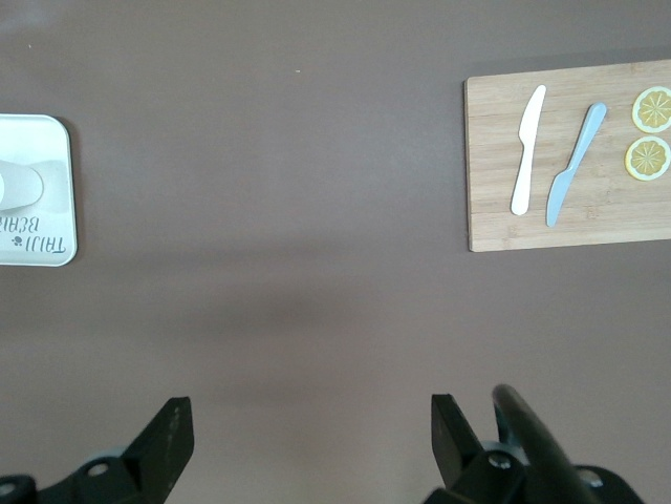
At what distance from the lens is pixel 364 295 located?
1.984ft

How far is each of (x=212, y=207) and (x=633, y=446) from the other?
2.430 feet

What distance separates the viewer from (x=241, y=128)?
577 millimetres

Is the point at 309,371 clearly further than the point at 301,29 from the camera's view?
Yes

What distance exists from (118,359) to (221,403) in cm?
17.6

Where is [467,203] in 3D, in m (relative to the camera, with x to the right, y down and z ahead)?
(0.184, -0.072, 0.580)

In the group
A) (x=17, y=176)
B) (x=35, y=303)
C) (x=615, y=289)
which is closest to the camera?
(x=17, y=176)

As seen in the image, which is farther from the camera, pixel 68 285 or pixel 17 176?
pixel 68 285

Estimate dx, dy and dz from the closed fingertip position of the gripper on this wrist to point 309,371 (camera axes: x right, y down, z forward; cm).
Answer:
(-3.3, 12.1, 46.1)

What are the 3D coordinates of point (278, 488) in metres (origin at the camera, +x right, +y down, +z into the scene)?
(-0.097, 0.383, 0.656)

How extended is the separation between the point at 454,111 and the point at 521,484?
0.542 meters

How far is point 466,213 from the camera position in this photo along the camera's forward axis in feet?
1.909

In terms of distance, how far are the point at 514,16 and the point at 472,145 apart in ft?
0.584

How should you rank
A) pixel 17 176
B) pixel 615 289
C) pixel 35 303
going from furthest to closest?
pixel 35 303 > pixel 615 289 > pixel 17 176

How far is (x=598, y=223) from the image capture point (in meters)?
0.570

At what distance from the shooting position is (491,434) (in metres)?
0.629

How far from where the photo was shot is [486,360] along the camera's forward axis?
61.2 cm

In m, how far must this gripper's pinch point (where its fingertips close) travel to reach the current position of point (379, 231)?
0.442

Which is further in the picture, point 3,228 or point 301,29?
point 3,228

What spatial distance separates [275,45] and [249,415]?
552 mm

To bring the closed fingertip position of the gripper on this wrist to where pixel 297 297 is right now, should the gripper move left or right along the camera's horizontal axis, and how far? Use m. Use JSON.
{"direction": "left", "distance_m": 0.050}

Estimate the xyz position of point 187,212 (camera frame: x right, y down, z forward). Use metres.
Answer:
(-0.223, -0.061, 0.597)

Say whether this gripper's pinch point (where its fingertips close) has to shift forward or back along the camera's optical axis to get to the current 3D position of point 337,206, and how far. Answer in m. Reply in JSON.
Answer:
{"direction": "forward", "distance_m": 0.424}

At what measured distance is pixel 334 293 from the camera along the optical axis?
1.988ft

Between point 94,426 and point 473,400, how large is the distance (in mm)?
607

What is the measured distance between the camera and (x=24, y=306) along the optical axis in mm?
628

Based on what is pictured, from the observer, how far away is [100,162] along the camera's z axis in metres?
0.592
